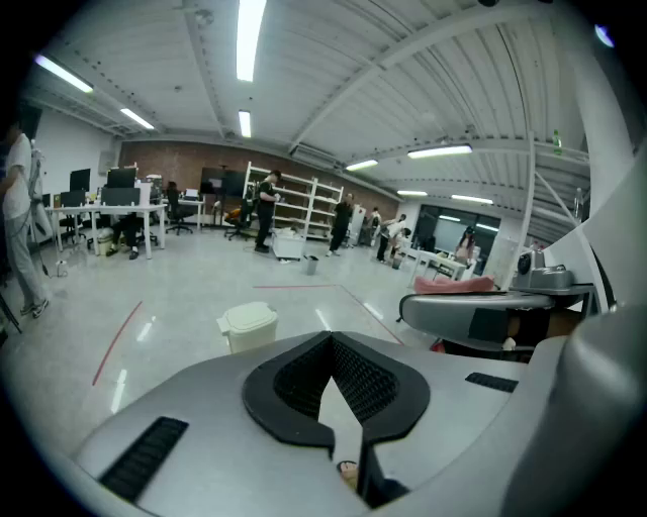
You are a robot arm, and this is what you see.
Q: Is the spot at x=341, y=399 out past 0.34m from the camera?
A: Yes
Q: What depth would a depth sensor at the camera report for the spot at x=199, y=341, in meters? Answer in a sentence.
A: It's 0.80m away.
Q: Tell me the distance from the viewpoint to the spot at x=263, y=300. (in meters) Answer in a sentence.
A: I'd say 1.48m.
Q: What's the range from the camera to the spot at x=292, y=259, in meters? Tell me briefly.
A: Estimated at 2.84m.
